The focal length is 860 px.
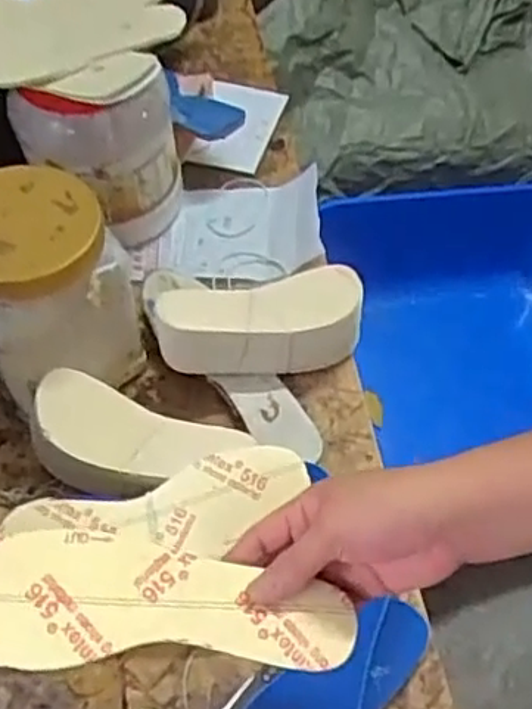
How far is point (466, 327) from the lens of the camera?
155.1 centimetres

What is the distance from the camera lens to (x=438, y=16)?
1.525m

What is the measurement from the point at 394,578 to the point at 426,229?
109.8 centimetres

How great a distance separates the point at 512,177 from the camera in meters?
1.514

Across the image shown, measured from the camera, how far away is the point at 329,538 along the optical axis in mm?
453

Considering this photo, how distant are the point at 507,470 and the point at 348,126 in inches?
41.14

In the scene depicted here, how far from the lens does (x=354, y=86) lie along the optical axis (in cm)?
143.3

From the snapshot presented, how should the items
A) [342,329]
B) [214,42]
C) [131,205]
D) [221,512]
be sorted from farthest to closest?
1. [214,42]
2. [131,205]
3. [342,329]
4. [221,512]

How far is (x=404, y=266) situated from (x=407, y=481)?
107.4cm

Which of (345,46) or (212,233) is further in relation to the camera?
(345,46)

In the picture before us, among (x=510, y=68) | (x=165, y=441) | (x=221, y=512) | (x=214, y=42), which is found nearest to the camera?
(x=221, y=512)

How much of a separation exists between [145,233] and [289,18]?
63.9cm

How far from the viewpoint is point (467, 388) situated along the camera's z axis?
1.518 meters

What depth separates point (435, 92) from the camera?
4.818ft

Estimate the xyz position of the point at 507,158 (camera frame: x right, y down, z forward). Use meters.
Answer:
(0.412, -0.331, 1.490)

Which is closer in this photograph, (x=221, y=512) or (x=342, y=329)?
(x=221, y=512)

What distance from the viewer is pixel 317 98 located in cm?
142.0

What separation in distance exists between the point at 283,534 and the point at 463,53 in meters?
1.232

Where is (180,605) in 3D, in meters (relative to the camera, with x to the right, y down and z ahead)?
(-0.046, 0.136, 0.461)

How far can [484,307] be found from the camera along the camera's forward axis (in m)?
1.565

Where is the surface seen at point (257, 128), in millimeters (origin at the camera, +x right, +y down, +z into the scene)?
(-9, -244, 963)

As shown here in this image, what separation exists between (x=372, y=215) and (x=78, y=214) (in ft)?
2.812

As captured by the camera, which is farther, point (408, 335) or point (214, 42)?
point (408, 335)
